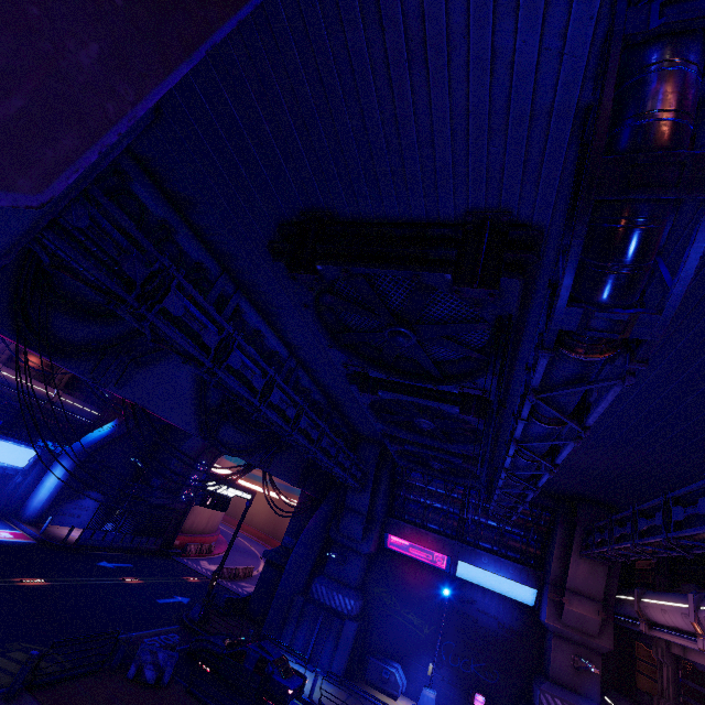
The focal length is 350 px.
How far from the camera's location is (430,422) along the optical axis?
13.2 m

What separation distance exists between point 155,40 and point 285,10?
345 cm

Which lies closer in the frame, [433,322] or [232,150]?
[232,150]

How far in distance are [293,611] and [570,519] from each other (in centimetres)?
1663

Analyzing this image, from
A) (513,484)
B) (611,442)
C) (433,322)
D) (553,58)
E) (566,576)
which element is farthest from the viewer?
(566,576)

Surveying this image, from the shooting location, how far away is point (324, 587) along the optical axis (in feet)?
71.6

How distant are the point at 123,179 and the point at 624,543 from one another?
1936cm

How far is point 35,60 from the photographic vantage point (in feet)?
5.82

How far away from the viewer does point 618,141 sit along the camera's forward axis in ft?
11.2

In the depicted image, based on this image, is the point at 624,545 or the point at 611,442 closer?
the point at 611,442

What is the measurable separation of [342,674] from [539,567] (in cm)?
1301

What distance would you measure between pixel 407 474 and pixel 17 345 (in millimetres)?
21527

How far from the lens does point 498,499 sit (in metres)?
14.4

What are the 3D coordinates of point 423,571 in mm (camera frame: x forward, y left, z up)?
(23609, -4759, -14645)

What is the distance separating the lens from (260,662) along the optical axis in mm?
14656

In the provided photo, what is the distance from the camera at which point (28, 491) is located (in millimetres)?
26500

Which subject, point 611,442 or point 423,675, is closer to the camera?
point 611,442

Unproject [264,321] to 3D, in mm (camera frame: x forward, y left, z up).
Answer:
(13117, 3259, 1168)

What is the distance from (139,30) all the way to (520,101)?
4.49 metres

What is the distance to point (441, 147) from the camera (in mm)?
5484

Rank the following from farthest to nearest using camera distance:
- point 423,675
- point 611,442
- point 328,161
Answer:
point 423,675 > point 611,442 > point 328,161

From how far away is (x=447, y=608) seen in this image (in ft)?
72.9

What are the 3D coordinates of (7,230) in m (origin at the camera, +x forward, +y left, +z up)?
(4.81, 4.71, 1.66)
